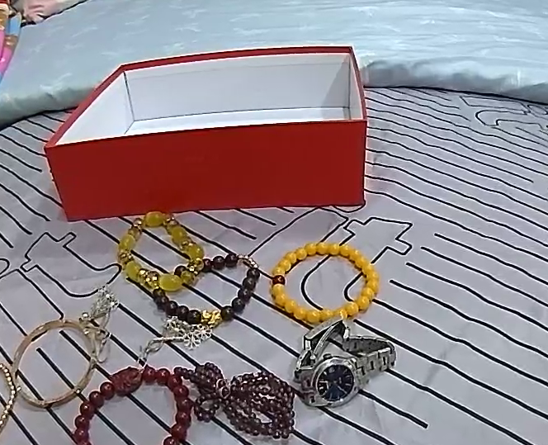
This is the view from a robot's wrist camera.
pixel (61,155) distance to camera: 13.6 in.
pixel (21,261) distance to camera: 13.7 in.
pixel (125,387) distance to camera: 9.6 in.
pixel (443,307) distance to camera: 10.7 in.
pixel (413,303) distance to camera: 11.0 in.
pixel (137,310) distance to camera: 11.6 in.
